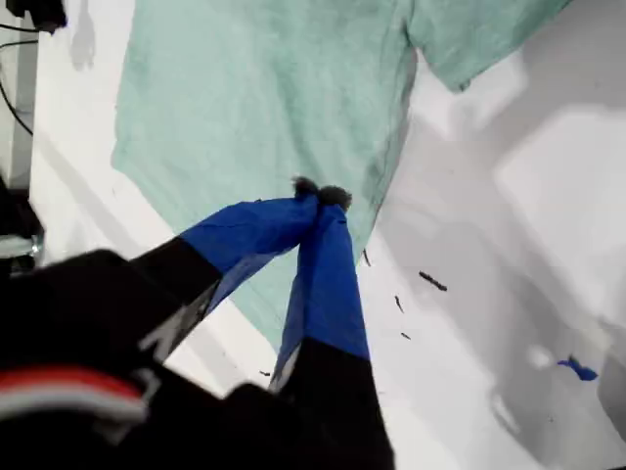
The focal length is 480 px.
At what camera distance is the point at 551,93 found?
193 mm

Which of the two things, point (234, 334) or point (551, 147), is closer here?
point (551, 147)

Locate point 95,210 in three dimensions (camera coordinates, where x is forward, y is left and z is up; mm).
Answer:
(469, 209, 25)

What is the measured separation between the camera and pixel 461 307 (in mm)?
230

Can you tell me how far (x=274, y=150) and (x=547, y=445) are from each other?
0.675 ft

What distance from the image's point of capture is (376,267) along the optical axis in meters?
0.26

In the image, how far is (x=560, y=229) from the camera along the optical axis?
0.20m

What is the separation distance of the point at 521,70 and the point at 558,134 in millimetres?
31

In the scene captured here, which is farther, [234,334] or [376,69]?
[234,334]

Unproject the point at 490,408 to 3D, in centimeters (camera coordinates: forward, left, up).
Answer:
(22.9, -8.5, -8.2)

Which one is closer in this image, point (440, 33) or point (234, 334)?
point (440, 33)

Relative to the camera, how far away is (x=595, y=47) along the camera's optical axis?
0.18 meters

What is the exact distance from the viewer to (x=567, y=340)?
204 mm

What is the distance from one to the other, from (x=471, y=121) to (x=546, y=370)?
0.11m

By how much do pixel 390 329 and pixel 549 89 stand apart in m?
0.14

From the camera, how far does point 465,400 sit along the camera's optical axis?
23.6cm

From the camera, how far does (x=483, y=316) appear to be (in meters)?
0.22
